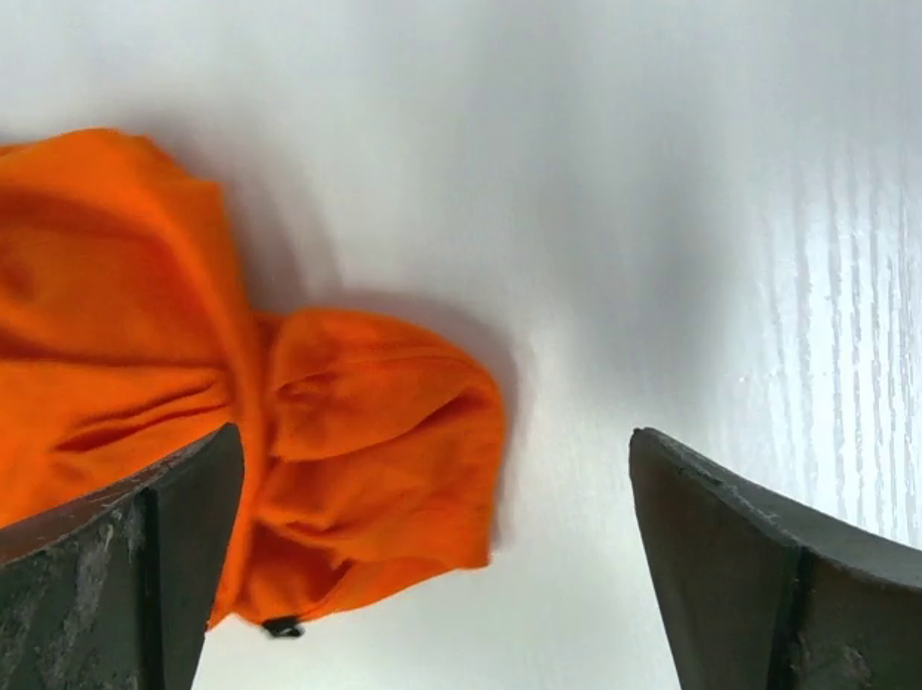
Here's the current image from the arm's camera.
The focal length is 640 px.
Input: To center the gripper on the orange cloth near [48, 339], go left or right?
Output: Left
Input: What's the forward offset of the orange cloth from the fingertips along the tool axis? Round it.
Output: 6 centimeters
